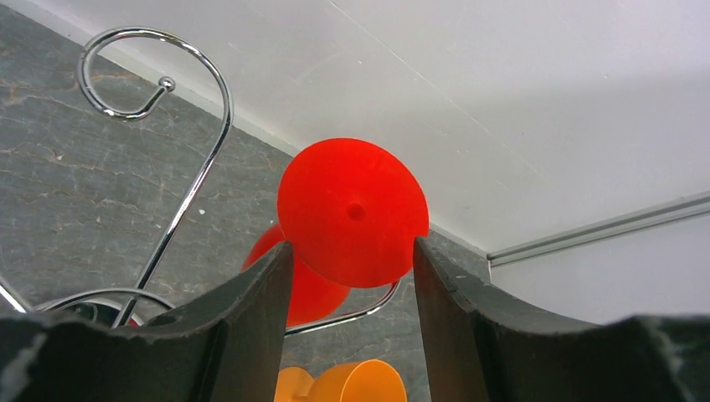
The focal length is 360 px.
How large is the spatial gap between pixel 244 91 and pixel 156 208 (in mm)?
210

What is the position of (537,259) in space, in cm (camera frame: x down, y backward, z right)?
(12.8, -80.6, 39.7)

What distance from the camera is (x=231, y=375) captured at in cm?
7.4

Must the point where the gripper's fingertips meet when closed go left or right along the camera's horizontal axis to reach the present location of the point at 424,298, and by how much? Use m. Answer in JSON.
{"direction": "right", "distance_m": 0.024}

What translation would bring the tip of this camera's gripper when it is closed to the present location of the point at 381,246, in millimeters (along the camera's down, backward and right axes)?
(0, -6, 11)

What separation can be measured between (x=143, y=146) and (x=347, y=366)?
1.185 feet

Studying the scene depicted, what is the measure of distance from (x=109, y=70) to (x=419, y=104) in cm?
41.1

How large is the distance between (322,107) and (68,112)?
31.1 cm

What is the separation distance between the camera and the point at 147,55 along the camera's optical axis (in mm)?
487

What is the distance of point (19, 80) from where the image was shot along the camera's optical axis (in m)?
0.394

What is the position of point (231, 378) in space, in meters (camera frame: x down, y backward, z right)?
(0.036, -0.074, -0.027)

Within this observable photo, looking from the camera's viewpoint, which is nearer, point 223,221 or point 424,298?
point 424,298

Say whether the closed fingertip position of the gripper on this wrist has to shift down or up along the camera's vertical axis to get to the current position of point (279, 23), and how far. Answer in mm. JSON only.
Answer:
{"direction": "up", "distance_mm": 234}

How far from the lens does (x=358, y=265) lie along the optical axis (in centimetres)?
15.2

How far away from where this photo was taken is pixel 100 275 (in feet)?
1.238

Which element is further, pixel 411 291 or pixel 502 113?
pixel 411 291

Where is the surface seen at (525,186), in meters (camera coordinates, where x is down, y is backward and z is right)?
(-0.028, -0.644, 0.294)

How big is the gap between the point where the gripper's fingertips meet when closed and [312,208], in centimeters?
2.5

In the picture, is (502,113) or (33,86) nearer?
(33,86)

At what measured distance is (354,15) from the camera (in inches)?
16.34

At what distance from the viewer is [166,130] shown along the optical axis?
47.7cm

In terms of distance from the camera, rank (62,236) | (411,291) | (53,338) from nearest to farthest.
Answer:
(53,338) < (62,236) < (411,291)

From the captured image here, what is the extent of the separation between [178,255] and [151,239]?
0.114 ft

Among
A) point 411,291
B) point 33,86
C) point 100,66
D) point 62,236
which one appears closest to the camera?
point 62,236

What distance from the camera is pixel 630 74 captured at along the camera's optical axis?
17.21 inches

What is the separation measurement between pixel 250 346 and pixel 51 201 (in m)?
0.414

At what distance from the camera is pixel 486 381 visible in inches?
2.63
